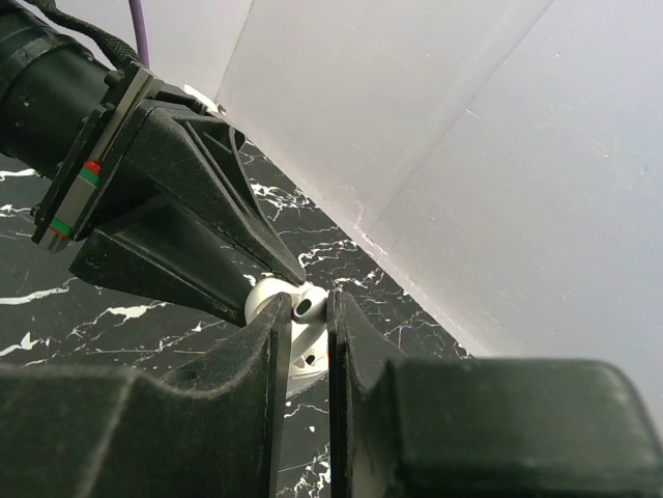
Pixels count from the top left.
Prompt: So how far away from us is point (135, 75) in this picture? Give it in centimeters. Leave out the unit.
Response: 14.0

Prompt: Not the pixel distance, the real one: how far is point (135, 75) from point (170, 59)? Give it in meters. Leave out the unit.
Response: 0.596

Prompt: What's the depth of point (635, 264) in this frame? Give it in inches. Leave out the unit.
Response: 17.9

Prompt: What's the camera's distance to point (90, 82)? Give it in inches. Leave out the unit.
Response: 6.6

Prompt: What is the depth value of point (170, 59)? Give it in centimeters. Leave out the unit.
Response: 64.8

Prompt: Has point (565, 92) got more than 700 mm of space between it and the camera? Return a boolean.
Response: False

